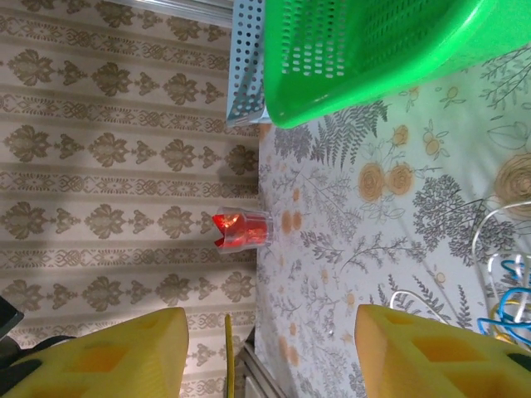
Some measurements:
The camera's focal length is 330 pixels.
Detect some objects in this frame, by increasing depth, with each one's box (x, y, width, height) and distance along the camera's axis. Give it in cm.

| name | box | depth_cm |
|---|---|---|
| green plastic basket | [264, 0, 267, 128] | 34.7 |
| clear plastic cup | [212, 207, 61, 47] | 55.8 |
| light blue perforated basket | [227, 0, 43, 126] | 57.7 |

